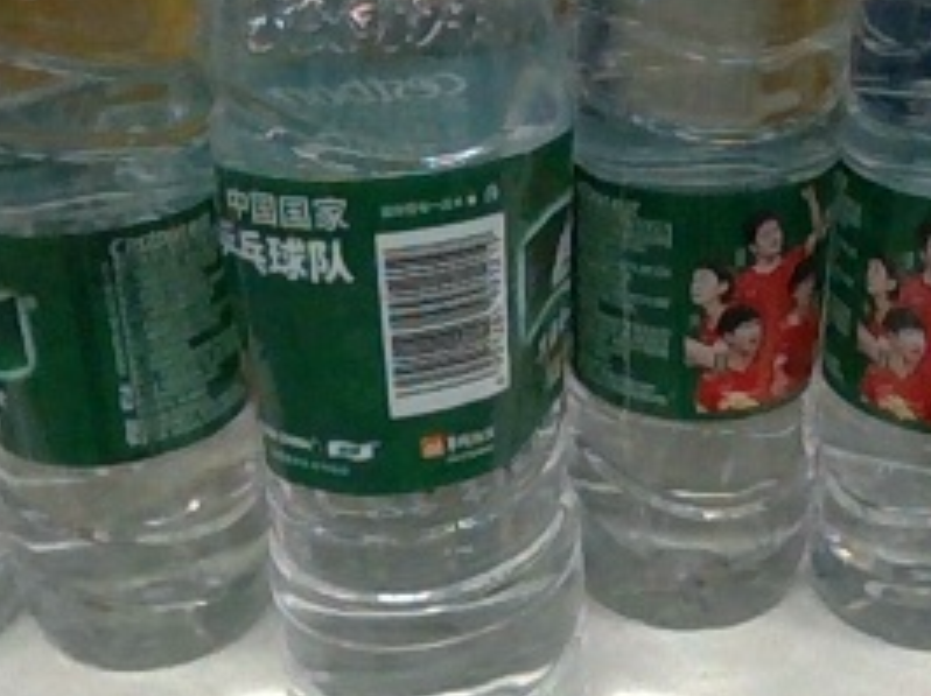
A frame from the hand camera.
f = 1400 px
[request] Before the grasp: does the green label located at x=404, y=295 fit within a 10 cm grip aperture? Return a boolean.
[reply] true
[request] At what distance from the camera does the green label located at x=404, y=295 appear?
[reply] around 21.3 cm
